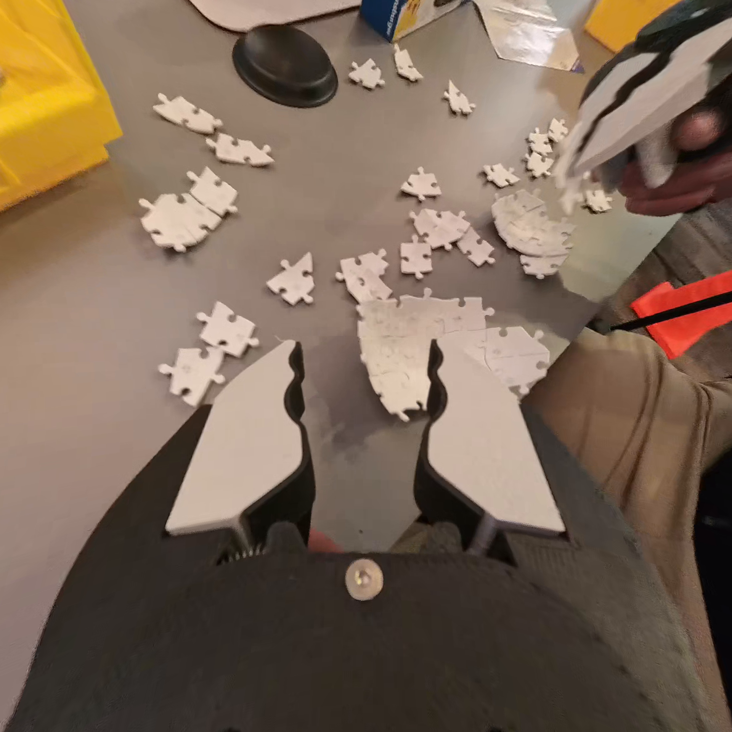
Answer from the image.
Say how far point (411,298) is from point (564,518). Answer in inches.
6.8 inches
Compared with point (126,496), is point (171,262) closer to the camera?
No
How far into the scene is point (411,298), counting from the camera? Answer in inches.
8.5 inches
